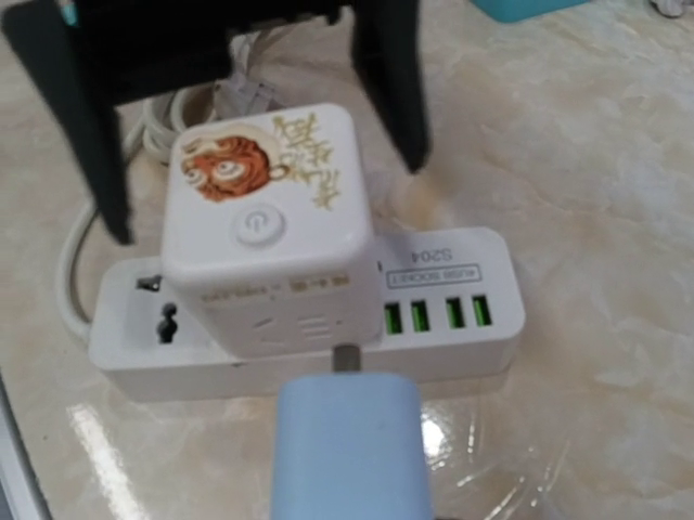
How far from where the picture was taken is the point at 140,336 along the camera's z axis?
0.634ft

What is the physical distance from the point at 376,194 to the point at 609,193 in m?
0.114

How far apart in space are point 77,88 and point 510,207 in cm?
18.9

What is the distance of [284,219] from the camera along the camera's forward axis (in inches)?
5.48

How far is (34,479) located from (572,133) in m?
0.300

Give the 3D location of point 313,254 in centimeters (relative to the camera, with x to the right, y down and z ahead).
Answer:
(-0.7, -0.2, 13.4)

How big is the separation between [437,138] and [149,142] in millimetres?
153

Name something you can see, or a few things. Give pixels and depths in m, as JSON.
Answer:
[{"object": "white power strip", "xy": [455, 314], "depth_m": 0.191}]

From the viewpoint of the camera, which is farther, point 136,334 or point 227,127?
point 136,334

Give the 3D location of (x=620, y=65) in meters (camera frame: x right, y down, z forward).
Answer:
(0.172, -0.120, 0.309)

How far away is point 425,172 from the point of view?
0.268m

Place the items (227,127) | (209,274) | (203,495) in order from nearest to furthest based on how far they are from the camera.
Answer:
(209,274), (227,127), (203,495)

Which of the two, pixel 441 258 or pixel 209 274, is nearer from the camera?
pixel 209 274

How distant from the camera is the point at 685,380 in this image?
197 millimetres

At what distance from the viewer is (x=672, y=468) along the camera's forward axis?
0.179 metres

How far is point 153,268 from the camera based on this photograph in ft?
0.689

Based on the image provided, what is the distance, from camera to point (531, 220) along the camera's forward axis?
0.247 metres

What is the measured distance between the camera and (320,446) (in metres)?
0.086
